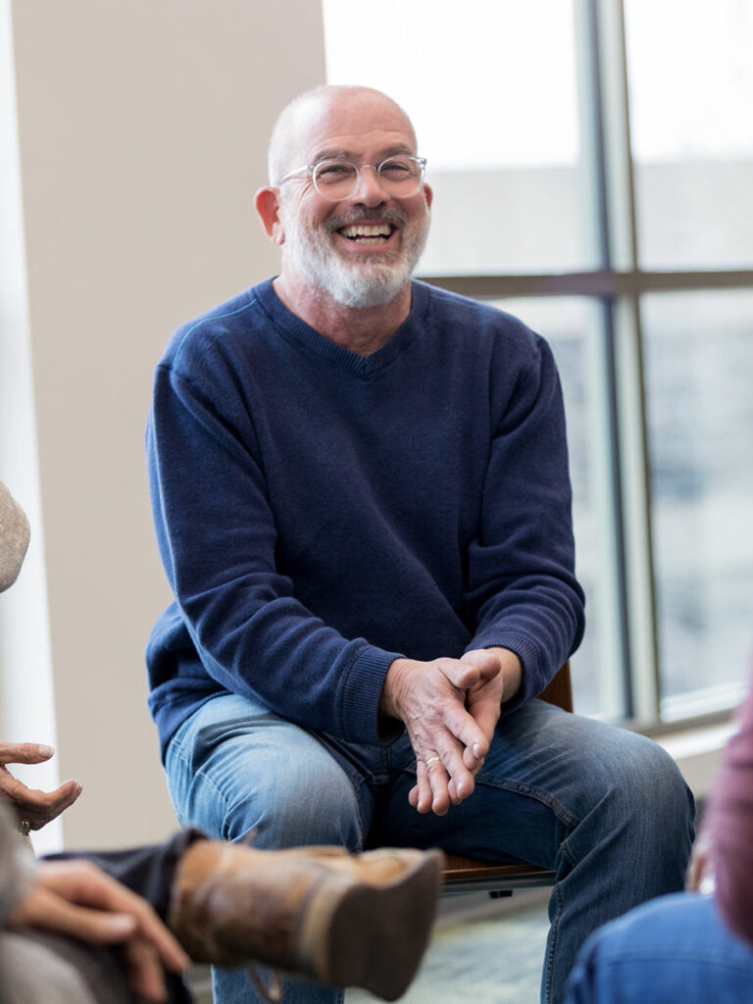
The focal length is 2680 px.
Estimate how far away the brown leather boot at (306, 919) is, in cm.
204.8
